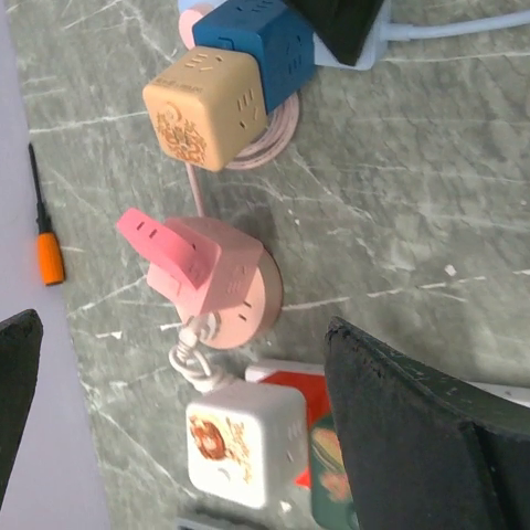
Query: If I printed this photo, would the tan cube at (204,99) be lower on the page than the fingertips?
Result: No.
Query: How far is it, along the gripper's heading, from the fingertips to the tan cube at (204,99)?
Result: 6.9 in or so.
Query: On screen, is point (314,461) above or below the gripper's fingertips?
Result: Point (314,461) appears below the gripper's fingertips in the 2D image.
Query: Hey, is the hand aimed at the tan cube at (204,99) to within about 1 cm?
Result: no
